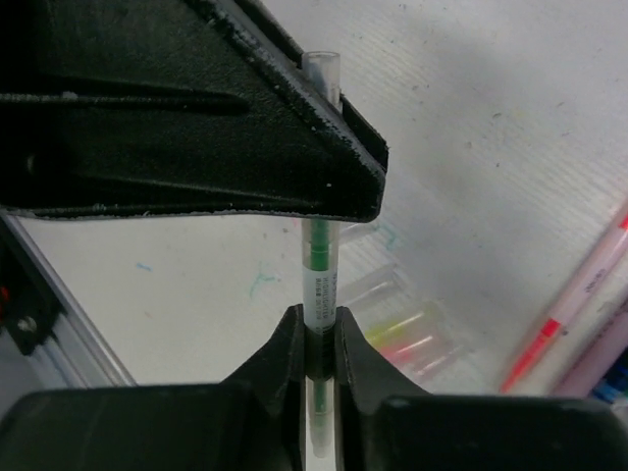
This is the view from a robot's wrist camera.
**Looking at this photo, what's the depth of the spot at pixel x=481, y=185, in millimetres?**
Around 196 mm.

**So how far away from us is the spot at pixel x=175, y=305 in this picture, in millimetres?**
Around 298 mm.

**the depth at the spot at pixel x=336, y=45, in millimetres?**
Around 229 mm.

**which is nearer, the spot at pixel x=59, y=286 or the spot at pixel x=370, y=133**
The spot at pixel x=370, y=133.

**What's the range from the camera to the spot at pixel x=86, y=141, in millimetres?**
Around 82 mm.

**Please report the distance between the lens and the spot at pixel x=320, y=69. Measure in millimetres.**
Around 84 mm.

